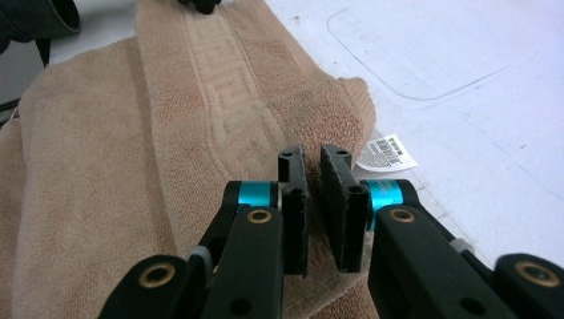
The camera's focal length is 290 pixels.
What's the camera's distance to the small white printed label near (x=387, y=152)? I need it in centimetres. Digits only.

19.3

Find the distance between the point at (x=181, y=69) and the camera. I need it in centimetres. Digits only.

23.4

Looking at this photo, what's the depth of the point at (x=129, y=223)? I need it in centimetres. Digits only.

18.6

